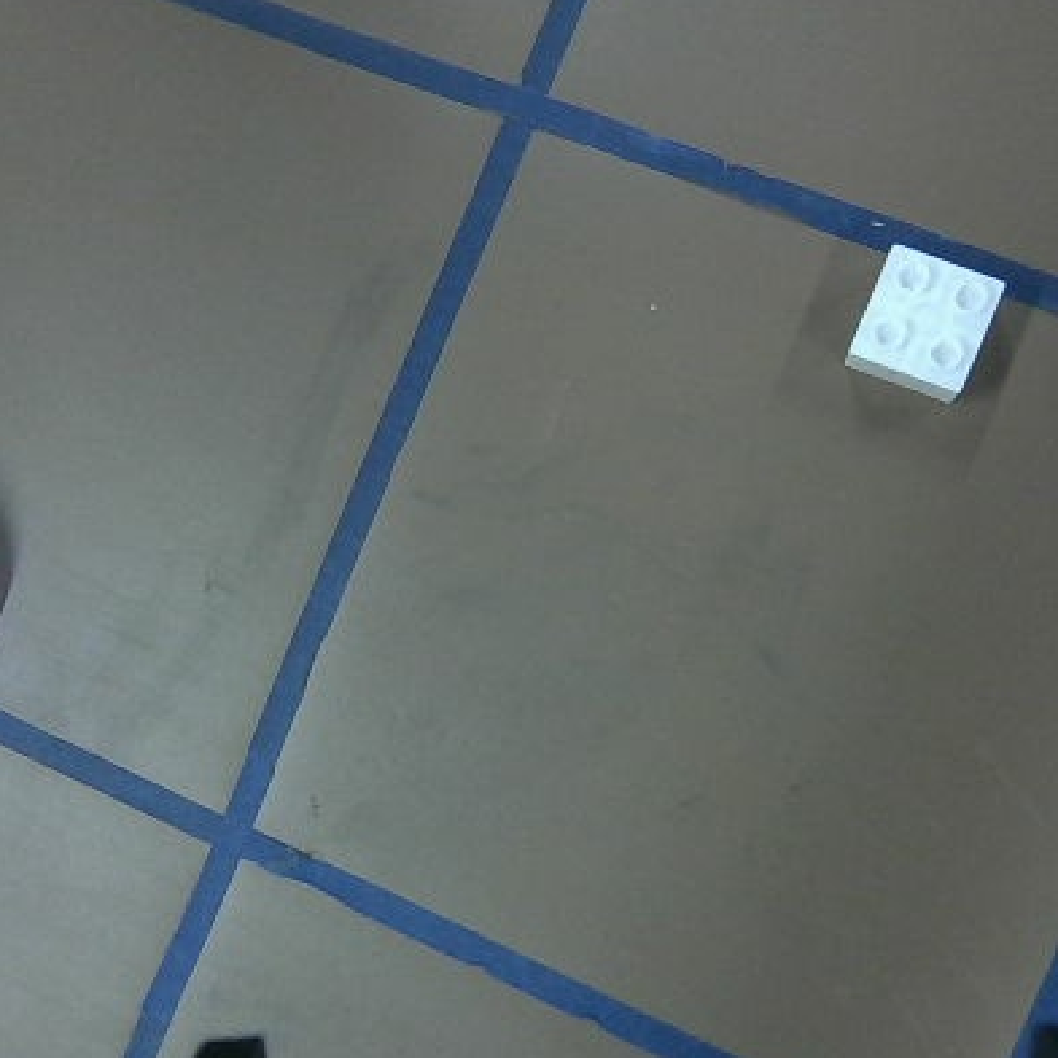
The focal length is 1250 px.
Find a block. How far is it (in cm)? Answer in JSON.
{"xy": [924, 327], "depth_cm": 33.7}
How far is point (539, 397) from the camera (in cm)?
37.4
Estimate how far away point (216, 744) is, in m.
0.389
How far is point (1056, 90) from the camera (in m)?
0.351
